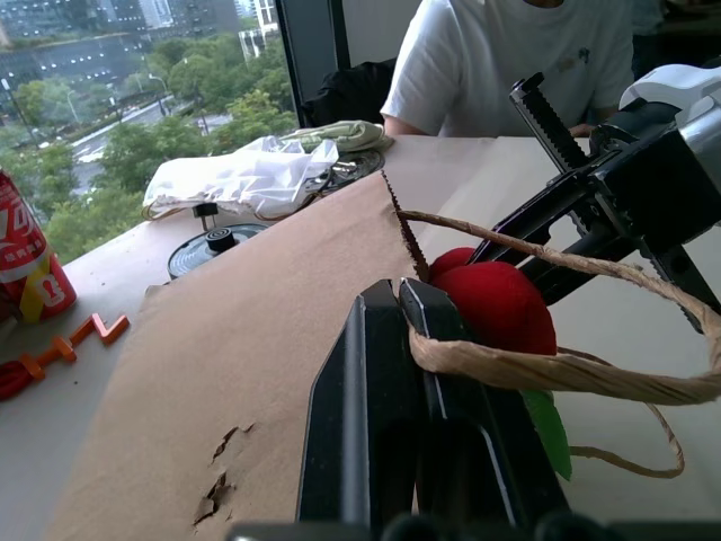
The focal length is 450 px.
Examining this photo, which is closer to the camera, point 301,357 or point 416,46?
point 301,357

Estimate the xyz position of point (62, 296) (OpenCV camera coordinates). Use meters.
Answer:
(-0.300, 0.024, 0.438)

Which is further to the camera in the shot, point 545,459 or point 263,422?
point 263,422

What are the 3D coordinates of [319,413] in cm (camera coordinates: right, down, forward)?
(-0.6, 1.9, 6.0)

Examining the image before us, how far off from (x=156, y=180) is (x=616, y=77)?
2.813 feet

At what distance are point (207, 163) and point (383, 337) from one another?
606 mm

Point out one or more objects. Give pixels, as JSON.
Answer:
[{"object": "string handle", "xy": [531, 366]}]

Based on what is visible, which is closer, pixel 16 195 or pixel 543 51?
pixel 16 195

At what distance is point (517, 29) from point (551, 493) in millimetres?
901

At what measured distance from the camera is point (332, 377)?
6.3 centimetres

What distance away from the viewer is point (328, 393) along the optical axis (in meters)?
0.062

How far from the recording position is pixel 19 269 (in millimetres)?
406

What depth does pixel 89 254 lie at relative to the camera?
54.5 cm

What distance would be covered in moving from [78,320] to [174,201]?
21.9 cm

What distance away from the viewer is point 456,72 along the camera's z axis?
80.5 cm

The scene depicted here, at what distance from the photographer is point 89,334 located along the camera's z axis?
403 mm

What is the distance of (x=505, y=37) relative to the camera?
0.788 m

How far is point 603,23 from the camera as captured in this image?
0.813m
